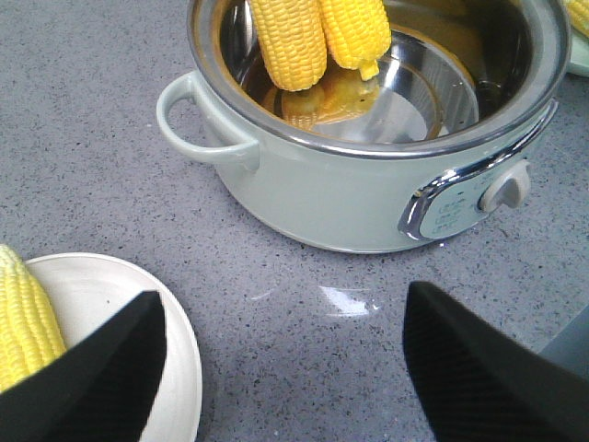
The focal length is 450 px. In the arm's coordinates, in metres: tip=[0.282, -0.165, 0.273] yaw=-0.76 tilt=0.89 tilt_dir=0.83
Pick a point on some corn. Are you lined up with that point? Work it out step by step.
Corn: at (31, 343)
Going straight down, the gripper lands at: (286, 403)
Offset right in the image ≈ -0.151 m
Offset up in the image ≈ 0.030 m
Image right, in the arm's axes = (cos(yaw), sin(yaw)) = (cos(-0.76), sin(-0.76)) = (0.725, -0.689)
Image up, in the arm's axes = (-sin(yaw), cos(yaw)) = (0.689, 0.725)
Move = offset right * image right + offset up * image up = -0.151 * (0.725, -0.689) + 0.030 * (0.689, 0.725) = (-0.089, 0.126) m
New position = tip + move = (0.282, -0.165) + (-0.089, 0.126) = (0.193, -0.039) m
Length of the move = sqrt((-0.089)^2 + 0.126^2) = 0.154 m
Lined up (within 0.02 m)? 0.154 >= 0.02, so no
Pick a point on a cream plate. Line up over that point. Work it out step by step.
Cream plate: at (88, 285)
Going straight down, the gripper lands at: (286, 403)
Offset right in the image ≈ -0.142 m
Offset up in the image ≈ 0.078 m
Image right, in the arm's axes = (cos(yaw), sin(yaw)) = (cos(-0.76), sin(-0.76)) = (0.725, -0.689)
Image up, in the arm's axes = (-sin(yaw), cos(yaw)) = (0.689, 0.725)
Move = offset right * image right + offset up * image up = -0.142 * (0.725, -0.689) + 0.078 * (0.689, 0.725) = (-0.049, 0.154) m
New position = tip + move = (0.282, -0.165) + (-0.049, 0.154) = (0.233, -0.011) m
Length of the move = sqrt((-0.049)^2 + 0.154^2) = 0.162 m
Lined up before moving (within 0.02 m)? 0.162 >= 0.02, so no
